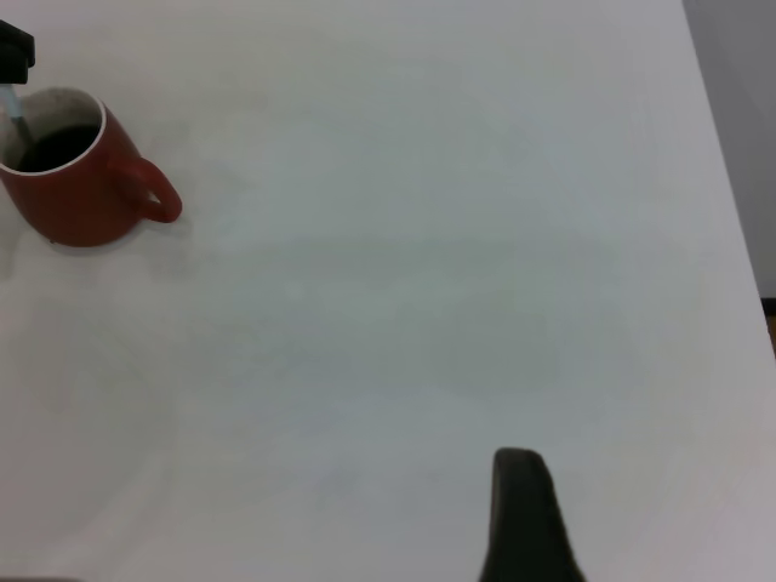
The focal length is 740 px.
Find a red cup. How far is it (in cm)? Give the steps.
Location: (85, 203)
Edge pixels: (27, 221), (126, 136)
Size in the image = √((126 − 27)² + (221 − 136)²) = 130 px
Real size ≈ 9.3 cm
Depth = focal length × real size ÷ size in the image = 740 × 9.3 ÷ 130 = 52.9 cm
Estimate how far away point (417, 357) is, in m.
0.508
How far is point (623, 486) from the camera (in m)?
0.467
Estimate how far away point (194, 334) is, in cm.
51.4
